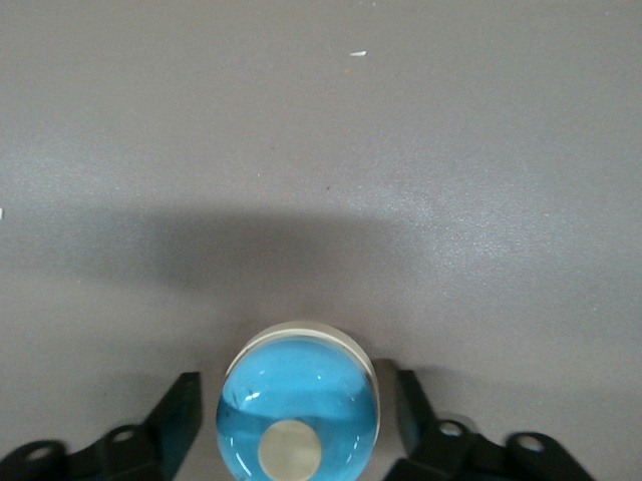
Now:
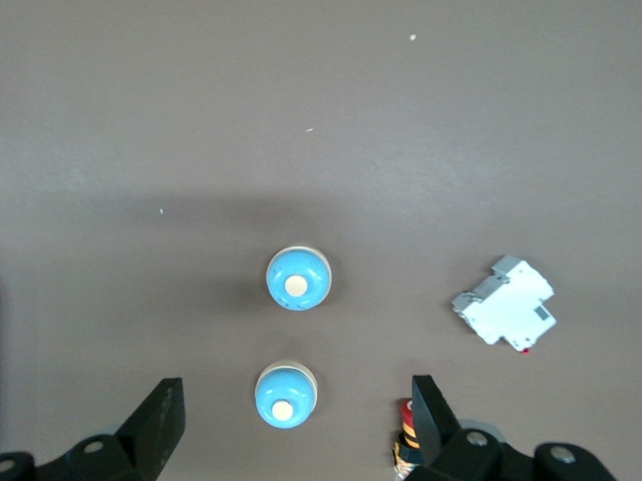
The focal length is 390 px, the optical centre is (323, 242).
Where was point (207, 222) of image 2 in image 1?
[99, 250]
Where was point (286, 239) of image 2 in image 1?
[276, 307]
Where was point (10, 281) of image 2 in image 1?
out of view
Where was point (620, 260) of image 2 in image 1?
out of view
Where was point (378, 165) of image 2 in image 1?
[513, 150]
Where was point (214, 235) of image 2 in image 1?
[111, 282]
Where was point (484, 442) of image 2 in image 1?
on the gripper
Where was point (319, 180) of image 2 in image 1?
[368, 174]
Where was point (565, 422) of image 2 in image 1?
out of view
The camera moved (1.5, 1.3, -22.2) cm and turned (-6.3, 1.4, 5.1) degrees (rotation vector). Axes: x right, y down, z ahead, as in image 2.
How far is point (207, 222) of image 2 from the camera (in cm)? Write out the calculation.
Match in image 1: (99, 250)
Lens distortion: small
Corrected for the turn = (99, 250) rotated by (6.3, -1.4, -5.1) degrees = (86, 228)
Disparity in x = 86 - 207 = -121 px
Pixels from centre = 86 - 323 = -237 px
Depth = (focal length × move right - pixels from centre × move ahead) / disparity = (390 × 1.5 - (-237) × (-22.2)) / (-121) = (585 - 5261.4) / (-121) = -4676.4 / (-121) = 38.6 cm
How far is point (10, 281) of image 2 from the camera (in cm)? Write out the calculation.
Match in image 1: out of view, so can't triangulate
Estimated depth ≈ 39.8 cm
